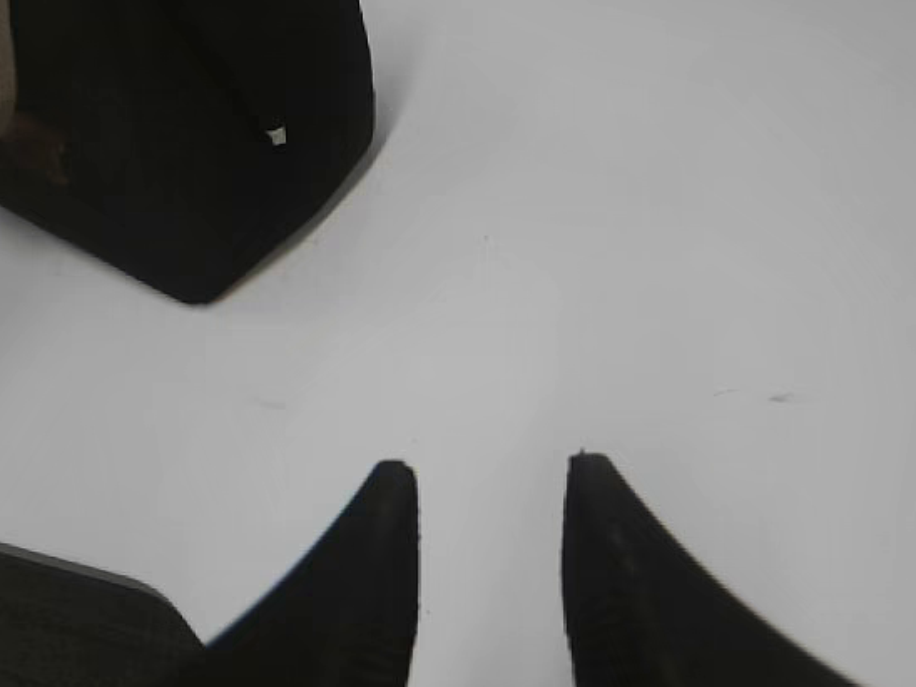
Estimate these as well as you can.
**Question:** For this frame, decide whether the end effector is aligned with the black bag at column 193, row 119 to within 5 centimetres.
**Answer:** No.

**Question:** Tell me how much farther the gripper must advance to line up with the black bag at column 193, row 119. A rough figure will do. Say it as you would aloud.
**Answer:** Twenty-six centimetres.

